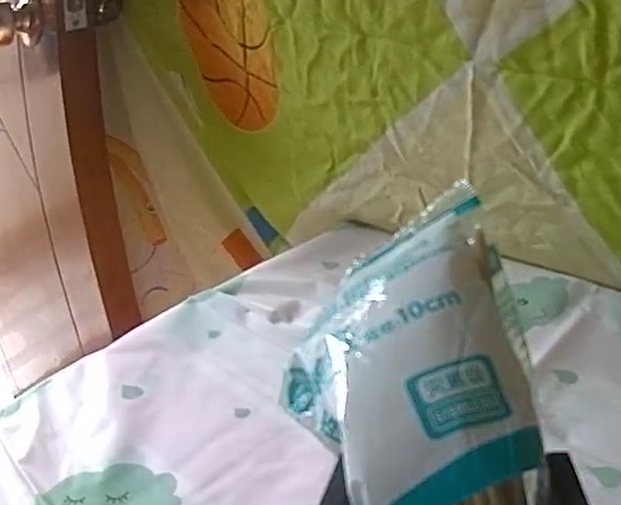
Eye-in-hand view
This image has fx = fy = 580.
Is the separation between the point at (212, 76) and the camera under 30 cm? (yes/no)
No.
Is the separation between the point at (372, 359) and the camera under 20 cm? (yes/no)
Yes.
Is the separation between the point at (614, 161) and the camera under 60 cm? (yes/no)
Yes.
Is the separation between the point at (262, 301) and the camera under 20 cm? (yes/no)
No.
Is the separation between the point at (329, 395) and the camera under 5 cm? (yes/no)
No.
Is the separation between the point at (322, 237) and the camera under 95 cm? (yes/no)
Yes.
